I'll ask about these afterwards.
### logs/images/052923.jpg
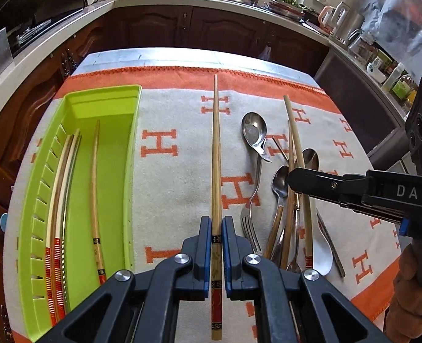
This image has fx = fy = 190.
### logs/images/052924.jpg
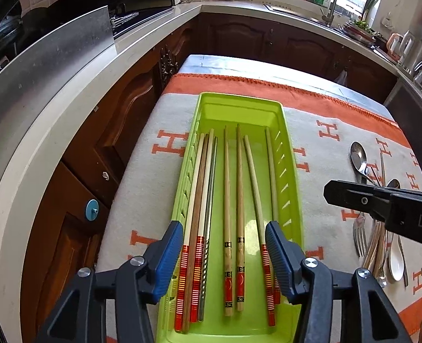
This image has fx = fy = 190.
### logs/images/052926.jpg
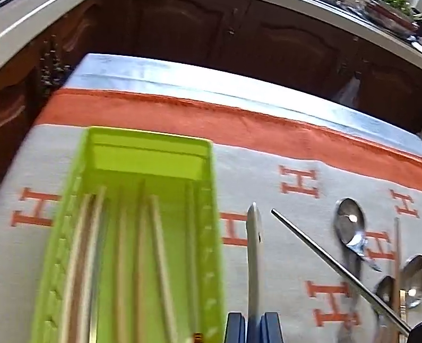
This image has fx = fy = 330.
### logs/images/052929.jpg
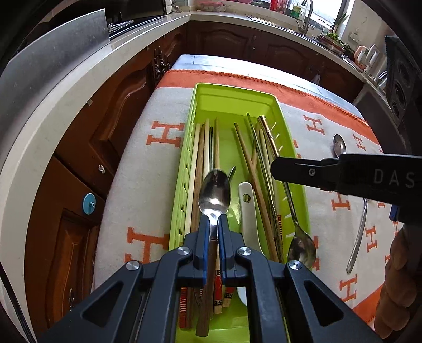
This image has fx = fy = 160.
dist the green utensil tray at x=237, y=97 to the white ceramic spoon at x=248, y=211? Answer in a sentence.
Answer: Going straight from the green utensil tray at x=237, y=97 to the white ceramic spoon at x=248, y=211 covers 6.5 in.
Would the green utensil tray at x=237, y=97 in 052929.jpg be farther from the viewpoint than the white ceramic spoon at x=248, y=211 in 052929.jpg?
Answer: yes
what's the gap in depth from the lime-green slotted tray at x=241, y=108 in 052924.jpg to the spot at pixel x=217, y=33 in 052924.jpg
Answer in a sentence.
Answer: Seen from the camera, the spot at pixel x=217, y=33 in 052924.jpg lies further off than the lime-green slotted tray at x=241, y=108 in 052924.jpg by about 17.2 in.
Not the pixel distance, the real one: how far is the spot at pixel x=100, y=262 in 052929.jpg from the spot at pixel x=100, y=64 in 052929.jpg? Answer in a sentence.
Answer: Between the spot at pixel x=100, y=262 in 052929.jpg and the spot at pixel x=100, y=64 in 052929.jpg, the distance is 10.0 in.
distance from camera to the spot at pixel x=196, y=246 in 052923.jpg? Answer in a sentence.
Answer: Looking through the camera, the spot at pixel x=196, y=246 in 052923.jpg is about 3.6 in away.
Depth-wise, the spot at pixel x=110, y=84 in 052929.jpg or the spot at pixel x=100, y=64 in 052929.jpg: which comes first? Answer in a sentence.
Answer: Of the spot at pixel x=100, y=64 in 052929.jpg and the spot at pixel x=110, y=84 in 052929.jpg, the one nearer the lens is the spot at pixel x=100, y=64 in 052929.jpg.
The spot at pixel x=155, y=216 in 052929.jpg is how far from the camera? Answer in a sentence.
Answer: The spot at pixel x=155, y=216 in 052929.jpg sits 6.2 in from the camera.
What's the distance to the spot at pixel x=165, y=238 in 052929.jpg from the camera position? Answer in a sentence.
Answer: From where the picture was taken, the spot at pixel x=165, y=238 in 052929.jpg is about 5.9 in away.
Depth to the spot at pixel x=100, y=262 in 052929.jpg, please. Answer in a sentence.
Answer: The camera is separated from the spot at pixel x=100, y=262 in 052929.jpg by 5.0 in.
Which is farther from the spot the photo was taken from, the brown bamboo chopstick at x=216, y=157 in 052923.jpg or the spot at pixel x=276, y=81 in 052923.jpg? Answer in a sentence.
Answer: Of the brown bamboo chopstick at x=216, y=157 in 052923.jpg and the spot at pixel x=276, y=81 in 052923.jpg, the one with the larger depth is the spot at pixel x=276, y=81 in 052923.jpg.
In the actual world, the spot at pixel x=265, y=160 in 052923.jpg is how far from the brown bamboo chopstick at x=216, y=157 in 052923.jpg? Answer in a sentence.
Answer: The 3D distance between the spot at pixel x=265, y=160 in 052923.jpg and the brown bamboo chopstick at x=216, y=157 in 052923.jpg comes to 4.7 in.
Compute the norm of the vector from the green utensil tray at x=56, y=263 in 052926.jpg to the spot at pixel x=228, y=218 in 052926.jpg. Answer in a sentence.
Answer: The green utensil tray at x=56, y=263 in 052926.jpg and the spot at pixel x=228, y=218 in 052926.jpg sit about 6.4 in from each other.
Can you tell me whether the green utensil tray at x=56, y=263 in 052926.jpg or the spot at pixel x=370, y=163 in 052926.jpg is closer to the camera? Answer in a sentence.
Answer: Of the green utensil tray at x=56, y=263 in 052926.jpg and the spot at pixel x=370, y=163 in 052926.jpg, the one in front from the camera's view is the green utensil tray at x=56, y=263 in 052926.jpg.
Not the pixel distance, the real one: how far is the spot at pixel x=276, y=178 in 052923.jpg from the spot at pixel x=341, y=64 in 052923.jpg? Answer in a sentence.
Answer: The distance from the spot at pixel x=276, y=178 in 052923.jpg to the spot at pixel x=341, y=64 in 052923.jpg is 35.7 in.
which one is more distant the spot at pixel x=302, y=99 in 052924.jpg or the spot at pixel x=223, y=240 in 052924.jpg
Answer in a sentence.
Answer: Of the spot at pixel x=302, y=99 in 052924.jpg and the spot at pixel x=223, y=240 in 052924.jpg, the one farther from the camera is the spot at pixel x=302, y=99 in 052924.jpg.
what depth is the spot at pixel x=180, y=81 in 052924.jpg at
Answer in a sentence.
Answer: The distance from the camera to the spot at pixel x=180, y=81 in 052924.jpg is 13.7 in.
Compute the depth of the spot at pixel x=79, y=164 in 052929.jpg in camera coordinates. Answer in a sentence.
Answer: In camera coordinates, the spot at pixel x=79, y=164 in 052929.jpg has a depth of 7.2 in.
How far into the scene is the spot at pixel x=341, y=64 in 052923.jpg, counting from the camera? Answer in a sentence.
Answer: From the lens, the spot at pixel x=341, y=64 in 052923.jpg is about 26.3 in away.
